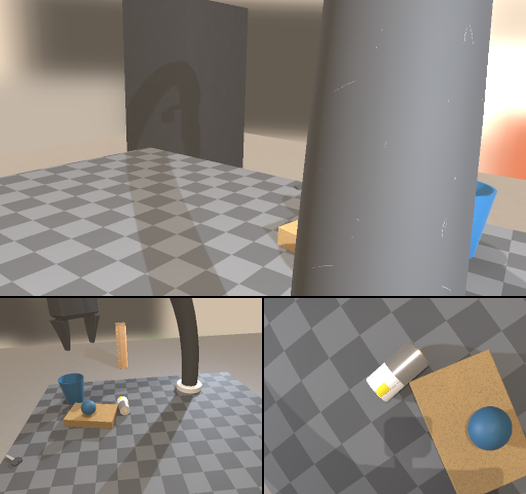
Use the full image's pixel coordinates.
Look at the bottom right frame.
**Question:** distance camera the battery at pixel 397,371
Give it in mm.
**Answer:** 313 mm

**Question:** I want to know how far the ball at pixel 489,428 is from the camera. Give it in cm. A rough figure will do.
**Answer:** 26 cm

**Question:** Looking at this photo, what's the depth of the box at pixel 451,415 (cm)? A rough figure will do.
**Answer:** 31 cm

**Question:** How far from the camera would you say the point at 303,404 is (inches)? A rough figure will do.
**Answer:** 14 in

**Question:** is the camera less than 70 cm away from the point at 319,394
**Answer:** yes

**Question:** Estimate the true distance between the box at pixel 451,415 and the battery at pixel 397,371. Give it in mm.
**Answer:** 71 mm

